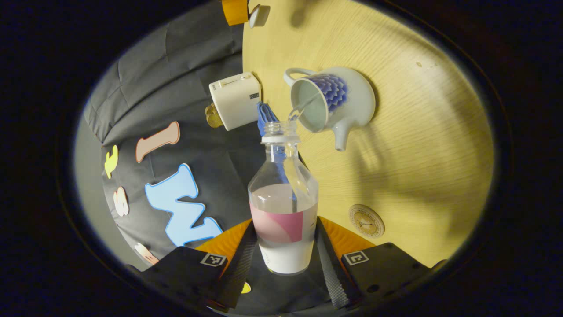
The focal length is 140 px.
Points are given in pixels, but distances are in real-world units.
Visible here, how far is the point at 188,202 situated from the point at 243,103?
486 mm

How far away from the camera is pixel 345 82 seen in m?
0.102

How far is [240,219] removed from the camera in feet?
1.606

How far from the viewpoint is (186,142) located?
52.4cm

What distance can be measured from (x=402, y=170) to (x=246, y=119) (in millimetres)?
535

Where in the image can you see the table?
(417, 145)

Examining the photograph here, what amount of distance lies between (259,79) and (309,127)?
0.392 m

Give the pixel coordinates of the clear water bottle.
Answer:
[283, 207]

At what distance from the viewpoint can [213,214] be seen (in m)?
0.478

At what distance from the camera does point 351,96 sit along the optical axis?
0.347 ft

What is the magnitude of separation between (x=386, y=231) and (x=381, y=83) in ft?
0.889

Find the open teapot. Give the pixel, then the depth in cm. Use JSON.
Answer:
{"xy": [332, 104], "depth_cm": 10.3}

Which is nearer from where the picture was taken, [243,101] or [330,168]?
[330,168]

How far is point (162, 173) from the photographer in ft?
1.513

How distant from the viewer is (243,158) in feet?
1.810

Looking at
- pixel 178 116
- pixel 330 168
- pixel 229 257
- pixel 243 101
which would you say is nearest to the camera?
pixel 229 257

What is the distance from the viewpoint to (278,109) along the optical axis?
0.395 m

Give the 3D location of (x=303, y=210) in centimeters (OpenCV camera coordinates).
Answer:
(1.5, 4.1, 9.7)

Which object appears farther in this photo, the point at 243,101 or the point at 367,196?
the point at 243,101

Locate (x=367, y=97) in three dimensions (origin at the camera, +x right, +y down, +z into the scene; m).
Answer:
(0.084, -0.071, 0.106)
